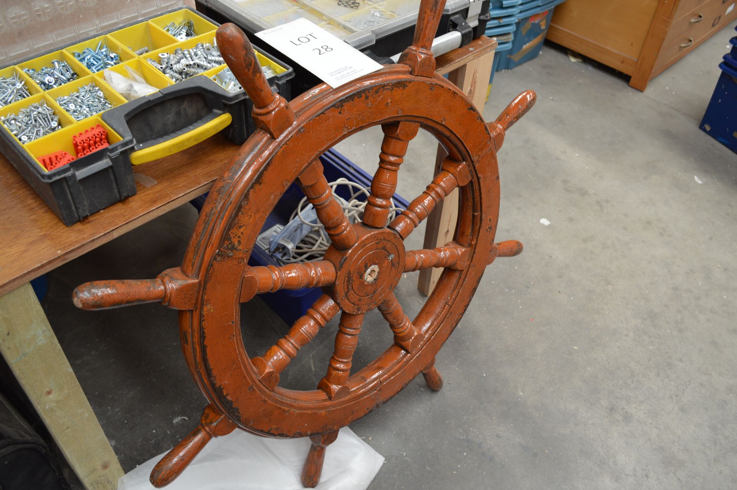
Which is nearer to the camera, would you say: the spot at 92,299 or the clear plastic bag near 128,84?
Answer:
the spot at 92,299
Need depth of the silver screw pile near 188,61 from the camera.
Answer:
1.72 m
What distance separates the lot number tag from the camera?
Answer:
1.56 m
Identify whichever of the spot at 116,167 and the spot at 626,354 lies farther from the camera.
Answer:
the spot at 626,354
